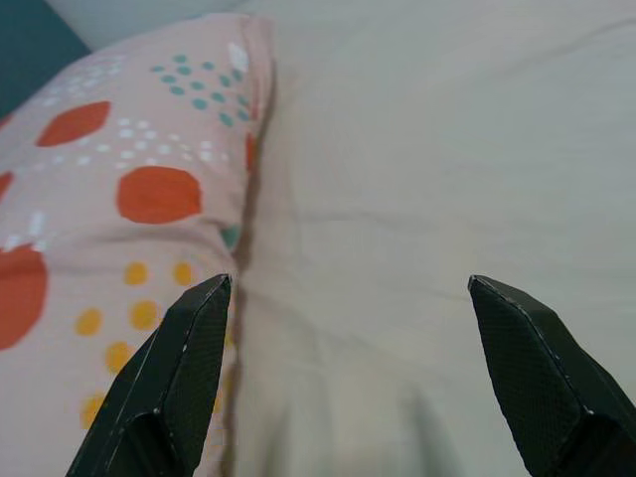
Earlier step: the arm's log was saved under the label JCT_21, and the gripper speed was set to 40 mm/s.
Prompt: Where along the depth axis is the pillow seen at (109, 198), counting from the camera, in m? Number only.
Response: 0.258

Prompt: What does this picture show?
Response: A pale pink patterned pillow lies on a plain light-coloured sheet, with two black gripper fingers reaching in from the bottom edge.

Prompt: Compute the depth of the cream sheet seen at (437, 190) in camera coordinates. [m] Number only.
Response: 0.326

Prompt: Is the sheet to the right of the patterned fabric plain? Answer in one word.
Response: Yes

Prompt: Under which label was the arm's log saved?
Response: The arm's log was saved under the label JCT_21.

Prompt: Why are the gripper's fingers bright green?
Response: They aren't green; they're black.

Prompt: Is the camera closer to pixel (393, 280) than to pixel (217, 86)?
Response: Yep.

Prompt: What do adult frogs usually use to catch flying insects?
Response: Adult frogs usually catch flying insects with their sticky tongues.

